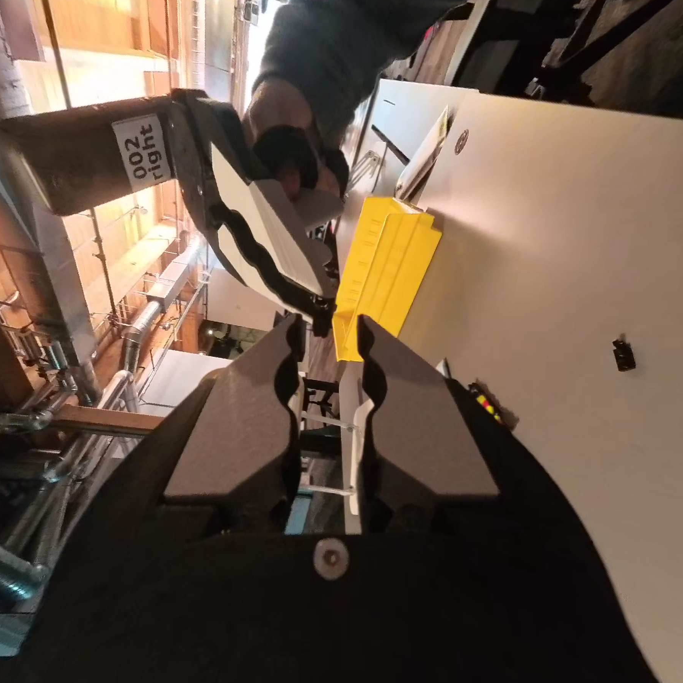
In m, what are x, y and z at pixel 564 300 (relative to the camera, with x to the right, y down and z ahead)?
(0.191, -0.035, 0.270)

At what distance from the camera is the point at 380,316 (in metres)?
0.568

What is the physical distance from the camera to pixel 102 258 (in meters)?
3.342

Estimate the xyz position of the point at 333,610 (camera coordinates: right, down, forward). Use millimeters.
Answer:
(-1, 39, 43)

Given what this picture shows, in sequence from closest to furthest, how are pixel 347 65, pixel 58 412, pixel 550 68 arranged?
pixel 347 65 < pixel 550 68 < pixel 58 412

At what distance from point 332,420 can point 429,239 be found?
1.390 feet

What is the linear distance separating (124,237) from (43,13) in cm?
294.5

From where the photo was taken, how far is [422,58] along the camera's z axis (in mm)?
2927

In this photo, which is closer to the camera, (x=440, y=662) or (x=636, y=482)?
(x=440, y=662)

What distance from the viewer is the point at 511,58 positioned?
2.781 feet

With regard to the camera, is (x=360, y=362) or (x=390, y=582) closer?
(x=390, y=582)

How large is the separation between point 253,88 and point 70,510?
462.6 cm

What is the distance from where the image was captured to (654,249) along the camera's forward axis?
213 mm

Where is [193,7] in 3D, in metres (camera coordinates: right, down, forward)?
(-1.946, -4.358, 4.093)

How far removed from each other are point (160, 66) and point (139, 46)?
0.335 meters

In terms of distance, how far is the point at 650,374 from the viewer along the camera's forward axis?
19.9 centimetres

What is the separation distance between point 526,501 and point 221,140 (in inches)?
7.28

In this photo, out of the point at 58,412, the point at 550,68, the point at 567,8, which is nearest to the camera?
the point at 567,8

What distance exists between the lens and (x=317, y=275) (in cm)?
14.4

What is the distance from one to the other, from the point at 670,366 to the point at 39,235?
3.054 metres

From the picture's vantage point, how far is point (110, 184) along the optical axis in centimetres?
18.4

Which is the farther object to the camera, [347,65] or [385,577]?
[347,65]

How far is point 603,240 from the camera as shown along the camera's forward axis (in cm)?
24.9
